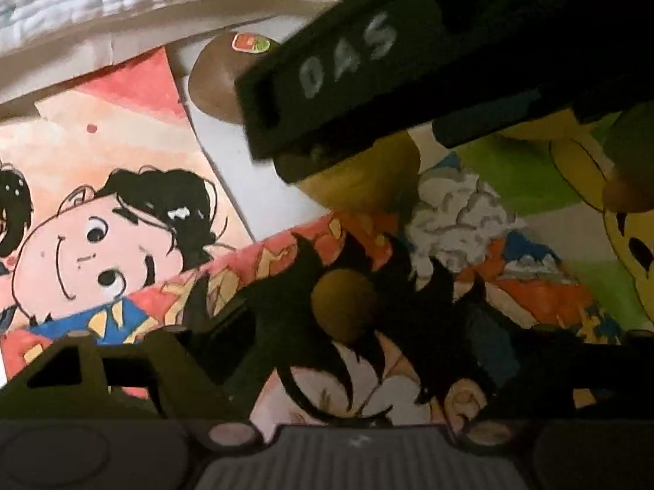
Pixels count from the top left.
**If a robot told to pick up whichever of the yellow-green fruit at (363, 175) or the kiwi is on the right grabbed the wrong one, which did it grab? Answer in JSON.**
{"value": "the kiwi"}

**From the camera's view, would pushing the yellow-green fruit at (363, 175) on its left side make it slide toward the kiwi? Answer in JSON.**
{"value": "no"}

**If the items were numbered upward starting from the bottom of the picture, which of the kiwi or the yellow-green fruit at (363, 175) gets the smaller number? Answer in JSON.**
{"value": "the yellow-green fruit"}

